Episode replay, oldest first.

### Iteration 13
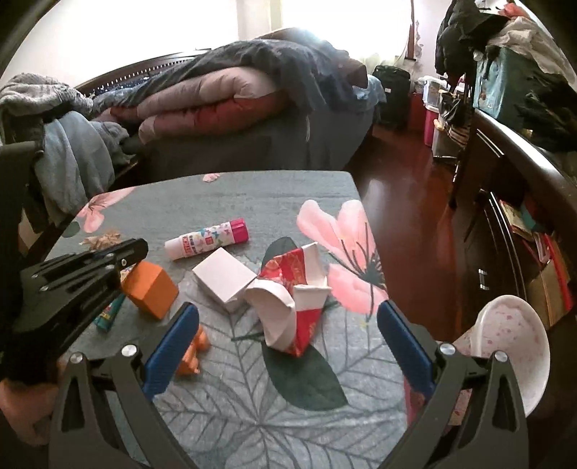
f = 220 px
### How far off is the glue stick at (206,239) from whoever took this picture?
0.206 meters, roughly.

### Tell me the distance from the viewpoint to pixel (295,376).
Estimated at 0.133 meters.


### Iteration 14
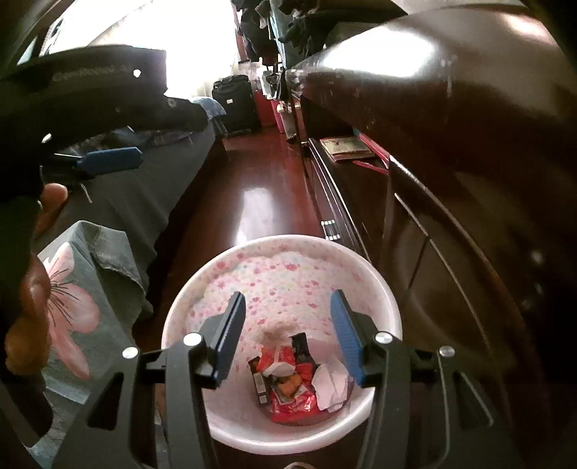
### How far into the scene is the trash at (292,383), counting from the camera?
About 0.304 meters.

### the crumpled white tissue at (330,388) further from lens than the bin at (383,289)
yes

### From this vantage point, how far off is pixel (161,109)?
Somewhere near 0.079 meters.

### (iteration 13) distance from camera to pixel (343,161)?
The depth is 1.035 meters.


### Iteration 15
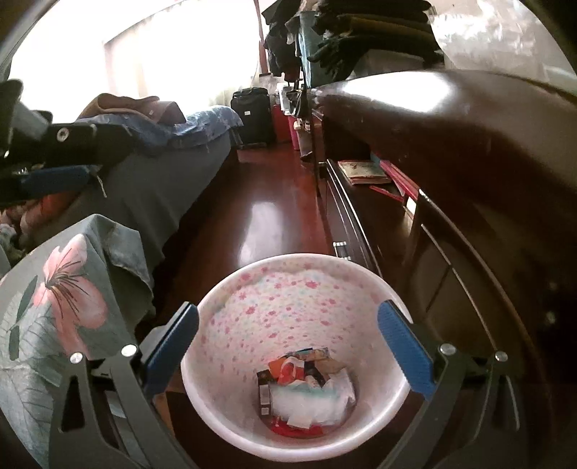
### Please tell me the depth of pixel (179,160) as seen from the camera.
0.929 meters or so.

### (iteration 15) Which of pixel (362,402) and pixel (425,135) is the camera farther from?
That would be pixel (362,402).

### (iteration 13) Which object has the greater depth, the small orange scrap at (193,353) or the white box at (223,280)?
The more distant is the white box.

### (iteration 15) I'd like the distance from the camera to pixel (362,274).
Depth: 0.229 meters.

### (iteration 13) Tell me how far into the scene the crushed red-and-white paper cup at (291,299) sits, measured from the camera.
Around 0.134 meters.

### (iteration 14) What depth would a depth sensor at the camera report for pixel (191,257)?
0.962 meters from the camera.

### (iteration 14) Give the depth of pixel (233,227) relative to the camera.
Looks like 1.078 meters.

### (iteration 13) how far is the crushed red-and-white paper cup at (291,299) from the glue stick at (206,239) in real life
Straight line: 0.115 meters.

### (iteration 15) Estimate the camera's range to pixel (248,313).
Its depth is about 0.277 meters.

